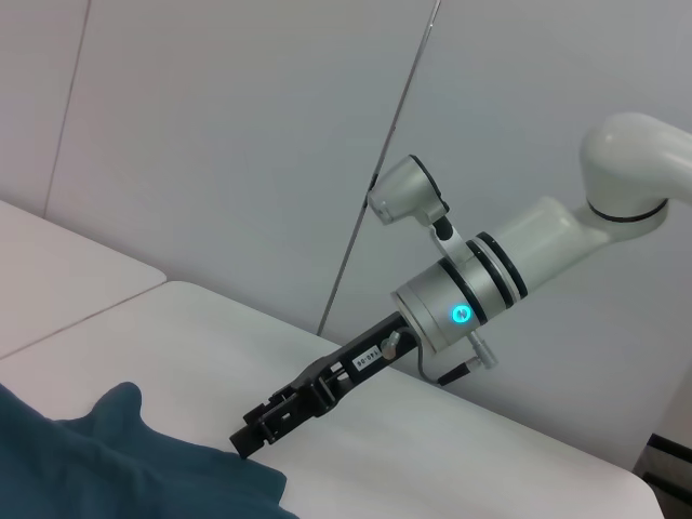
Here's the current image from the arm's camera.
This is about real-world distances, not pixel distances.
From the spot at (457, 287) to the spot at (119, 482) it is 26.1 cm.
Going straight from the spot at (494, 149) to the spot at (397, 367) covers 27.3 cm.
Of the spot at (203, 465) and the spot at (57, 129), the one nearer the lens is the spot at (203, 465).
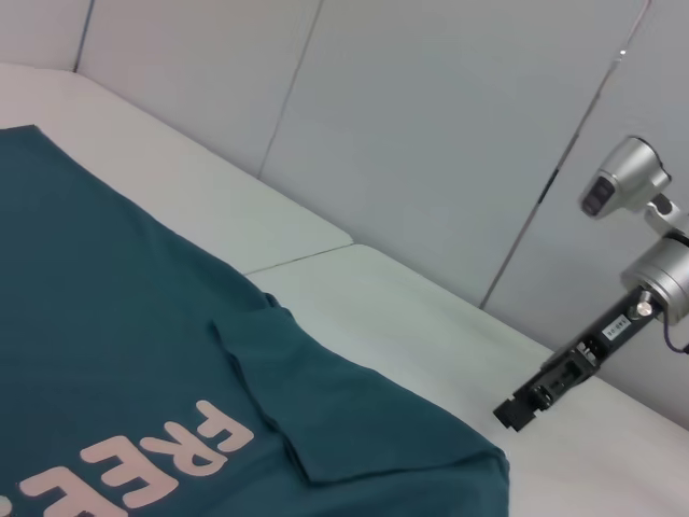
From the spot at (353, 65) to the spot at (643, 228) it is 42.5 cm.
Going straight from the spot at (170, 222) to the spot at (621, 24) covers 55.2 cm.
